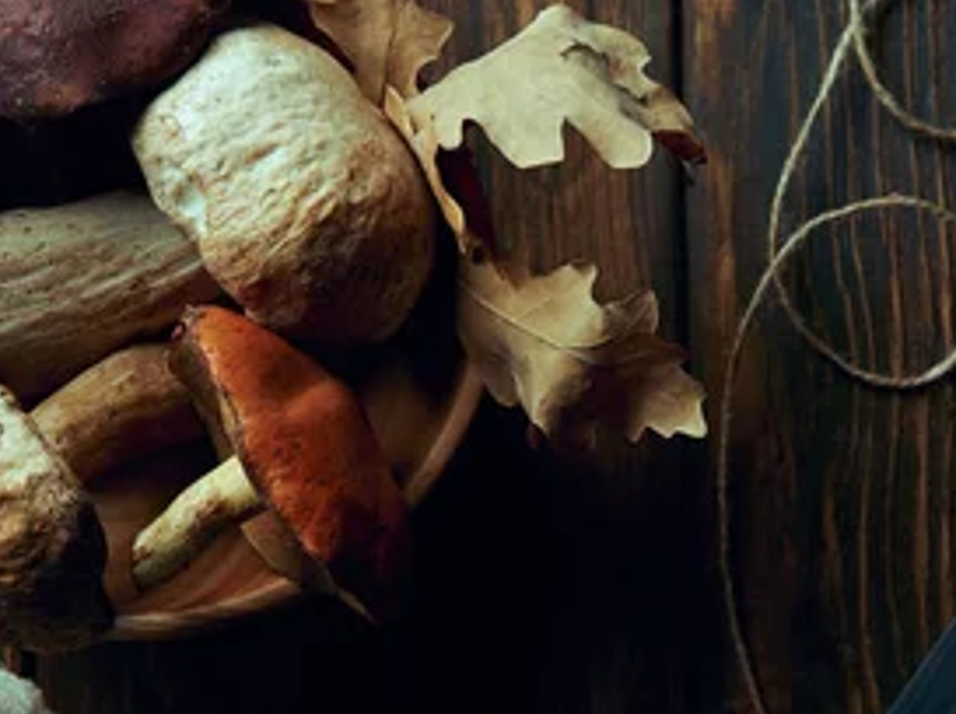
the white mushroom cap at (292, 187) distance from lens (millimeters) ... 899
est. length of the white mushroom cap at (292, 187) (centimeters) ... 8
